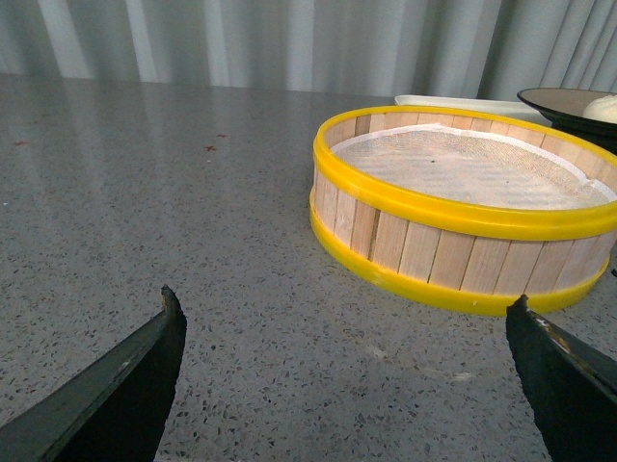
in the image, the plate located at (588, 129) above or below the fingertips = above
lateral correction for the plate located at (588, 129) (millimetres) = 262 to the right
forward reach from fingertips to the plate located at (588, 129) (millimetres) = 292
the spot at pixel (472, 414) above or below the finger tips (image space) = below
